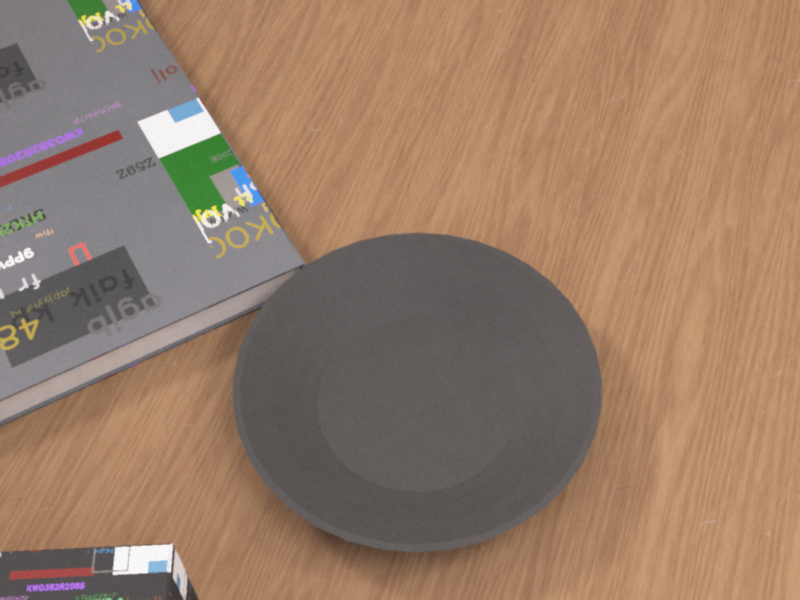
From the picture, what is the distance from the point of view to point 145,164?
53.6 centimetres

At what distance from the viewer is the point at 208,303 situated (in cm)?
49.0

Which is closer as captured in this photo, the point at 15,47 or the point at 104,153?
the point at 104,153

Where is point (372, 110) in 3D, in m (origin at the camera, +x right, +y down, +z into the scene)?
(-0.014, -0.095, 0.577)

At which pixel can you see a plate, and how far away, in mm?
[417, 392], 479 mm

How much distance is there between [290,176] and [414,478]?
0.565 ft

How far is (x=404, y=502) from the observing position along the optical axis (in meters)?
0.447

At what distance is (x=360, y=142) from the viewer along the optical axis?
56.5 cm

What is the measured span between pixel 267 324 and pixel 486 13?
0.235 m

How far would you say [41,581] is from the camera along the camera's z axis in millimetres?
360

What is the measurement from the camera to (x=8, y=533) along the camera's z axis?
17.77 inches

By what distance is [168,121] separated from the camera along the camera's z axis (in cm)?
55.1

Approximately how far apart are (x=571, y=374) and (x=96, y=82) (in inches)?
10.91

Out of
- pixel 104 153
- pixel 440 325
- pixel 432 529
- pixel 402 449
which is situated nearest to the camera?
pixel 432 529

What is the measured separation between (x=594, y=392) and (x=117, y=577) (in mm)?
198

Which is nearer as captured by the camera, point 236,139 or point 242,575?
point 242,575

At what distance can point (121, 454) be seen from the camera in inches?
18.50

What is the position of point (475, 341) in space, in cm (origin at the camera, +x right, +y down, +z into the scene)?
(3.2, 1.8, 49.3)
